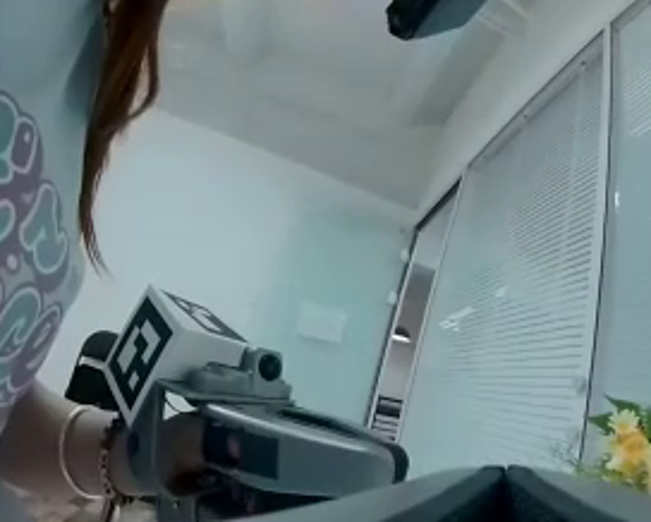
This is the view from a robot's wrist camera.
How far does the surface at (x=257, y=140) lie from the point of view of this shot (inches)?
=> approximately 108.0 in
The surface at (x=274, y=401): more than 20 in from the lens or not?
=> no
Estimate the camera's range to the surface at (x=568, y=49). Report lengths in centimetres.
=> approximately 105.3 cm
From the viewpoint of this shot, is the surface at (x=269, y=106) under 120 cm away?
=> no
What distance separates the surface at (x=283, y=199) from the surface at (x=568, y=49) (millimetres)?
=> approximately 1957 mm
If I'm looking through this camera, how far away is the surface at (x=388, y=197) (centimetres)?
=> approximately 270.4 cm
